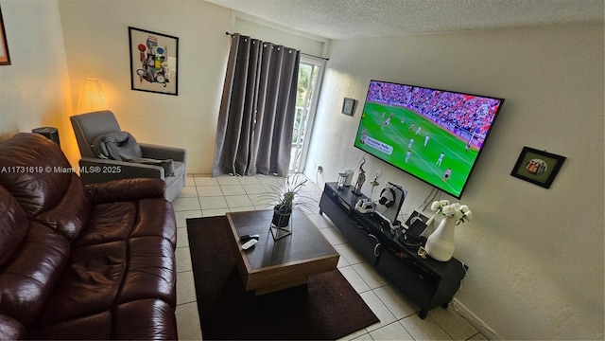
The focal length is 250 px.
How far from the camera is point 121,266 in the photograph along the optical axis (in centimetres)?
132

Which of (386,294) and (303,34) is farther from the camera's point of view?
(303,34)

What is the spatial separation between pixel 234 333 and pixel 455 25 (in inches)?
109

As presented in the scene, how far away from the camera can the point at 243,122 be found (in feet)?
11.9

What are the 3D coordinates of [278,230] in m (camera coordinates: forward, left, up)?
(1.98, 0.19, -0.48)

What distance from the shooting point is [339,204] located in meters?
2.74

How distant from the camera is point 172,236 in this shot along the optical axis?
1.69 m

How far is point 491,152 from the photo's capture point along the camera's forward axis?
73.7 inches

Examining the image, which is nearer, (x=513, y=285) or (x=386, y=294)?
(x=513, y=285)

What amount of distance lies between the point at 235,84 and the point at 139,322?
2998 mm

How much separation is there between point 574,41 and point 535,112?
17.1 inches

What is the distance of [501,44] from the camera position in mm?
1837

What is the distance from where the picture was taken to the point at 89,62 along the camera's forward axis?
2.71 metres

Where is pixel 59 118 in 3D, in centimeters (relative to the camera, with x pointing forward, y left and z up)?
(250, 247, 52)

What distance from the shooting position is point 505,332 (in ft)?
5.84

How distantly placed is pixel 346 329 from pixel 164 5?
3.66 metres

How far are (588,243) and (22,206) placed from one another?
3191 millimetres

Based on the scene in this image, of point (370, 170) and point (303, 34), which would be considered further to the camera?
point (303, 34)

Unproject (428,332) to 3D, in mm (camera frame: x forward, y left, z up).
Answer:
(1812, -928, -1185)

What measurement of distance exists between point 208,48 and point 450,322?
12.5ft

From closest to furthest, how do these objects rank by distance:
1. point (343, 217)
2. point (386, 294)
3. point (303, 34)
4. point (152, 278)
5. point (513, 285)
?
1. point (152, 278)
2. point (513, 285)
3. point (386, 294)
4. point (343, 217)
5. point (303, 34)

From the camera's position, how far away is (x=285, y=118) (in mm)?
3895

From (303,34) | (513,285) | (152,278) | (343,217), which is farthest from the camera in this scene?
(303,34)
